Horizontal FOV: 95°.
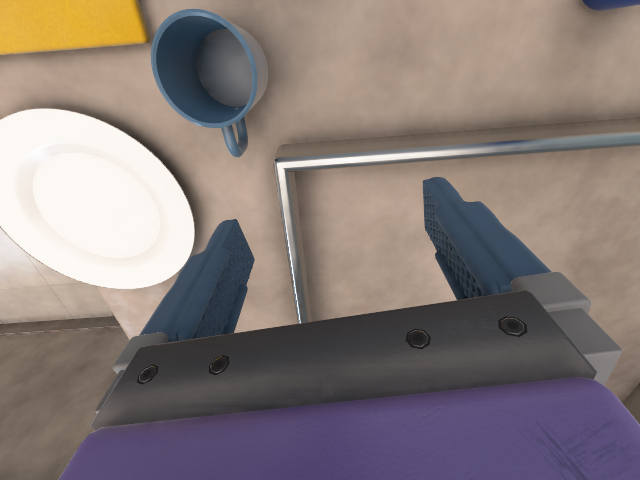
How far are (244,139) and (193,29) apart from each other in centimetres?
10.3

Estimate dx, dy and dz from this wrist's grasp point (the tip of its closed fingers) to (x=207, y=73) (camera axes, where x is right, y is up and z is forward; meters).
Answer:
(-0.127, 0.171, 0.161)

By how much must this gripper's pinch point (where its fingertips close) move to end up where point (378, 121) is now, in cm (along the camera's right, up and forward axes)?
(6.5, 13.4, 19.7)

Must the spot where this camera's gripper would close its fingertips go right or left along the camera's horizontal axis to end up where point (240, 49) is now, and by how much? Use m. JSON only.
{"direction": "left", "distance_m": 0.089}

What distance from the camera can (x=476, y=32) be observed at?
0.31 meters

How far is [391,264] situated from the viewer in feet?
1.53

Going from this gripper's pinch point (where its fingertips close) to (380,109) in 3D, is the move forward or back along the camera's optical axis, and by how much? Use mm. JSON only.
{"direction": "forward", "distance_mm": 190}

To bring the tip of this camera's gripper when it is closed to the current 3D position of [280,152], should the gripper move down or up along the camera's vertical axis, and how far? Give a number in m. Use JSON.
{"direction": "up", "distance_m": 0.090}

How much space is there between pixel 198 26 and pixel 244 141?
10.5 cm

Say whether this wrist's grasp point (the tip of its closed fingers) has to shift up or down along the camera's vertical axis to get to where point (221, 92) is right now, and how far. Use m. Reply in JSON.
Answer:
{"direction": "up", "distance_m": 0.155}

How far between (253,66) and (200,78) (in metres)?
0.12

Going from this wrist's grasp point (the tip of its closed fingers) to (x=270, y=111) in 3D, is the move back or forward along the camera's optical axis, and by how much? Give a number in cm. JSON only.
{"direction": "forward", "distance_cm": 18.8}

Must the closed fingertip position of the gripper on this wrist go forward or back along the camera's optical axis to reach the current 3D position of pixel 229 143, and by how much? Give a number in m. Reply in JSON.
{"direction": "forward", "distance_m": 0.124}

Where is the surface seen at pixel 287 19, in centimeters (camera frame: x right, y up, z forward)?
(-3.3, 22.4, 29.6)

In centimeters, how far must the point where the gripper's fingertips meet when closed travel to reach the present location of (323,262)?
31.0

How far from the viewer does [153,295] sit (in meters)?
0.49

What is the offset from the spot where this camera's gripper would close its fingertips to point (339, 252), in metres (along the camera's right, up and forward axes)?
(0.024, -0.028, 0.298)

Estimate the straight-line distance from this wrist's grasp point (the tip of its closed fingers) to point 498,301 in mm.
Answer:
100

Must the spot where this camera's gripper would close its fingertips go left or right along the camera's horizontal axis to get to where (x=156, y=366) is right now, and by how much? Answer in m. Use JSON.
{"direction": "left", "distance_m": 0.044}

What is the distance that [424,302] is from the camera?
513 millimetres
